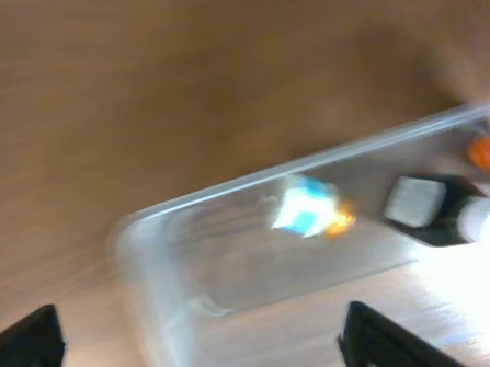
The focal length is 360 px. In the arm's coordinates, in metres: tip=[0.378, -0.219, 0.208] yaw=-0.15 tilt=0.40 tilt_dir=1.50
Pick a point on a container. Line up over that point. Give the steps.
Container: pixel (245, 288)
Spot straight below the gripper: (212, 222)
Offset right in the picture ~ 0.029 m
Offset up in the picture ~ -0.058 m
Picture right, in the arm's axes = (cos(yaw), sin(yaw)) = (cos(-0.15), sin(-0.15)) = (0.989, -0.149)
Picture up, in the arm's axes = (-sin(yaw), cos(yaw)) = (0.149, 0.989)
Move = offset right * picture right + offset up * picture up = 0.029 * (0.989, -0.149) + (-0.058) * (0.149, 0.989) = (0.020, -0.062) m
Target = tip + move = (0.378, -0.219) + (0.020, -0.062) = (0.398, -0.281) m
Distance to move = sqrt(0.020**2 + (-0.062)**2) = 0.065 m
Lined up before moving (within 0.02 m)? 0.065 >= 0.02, so no
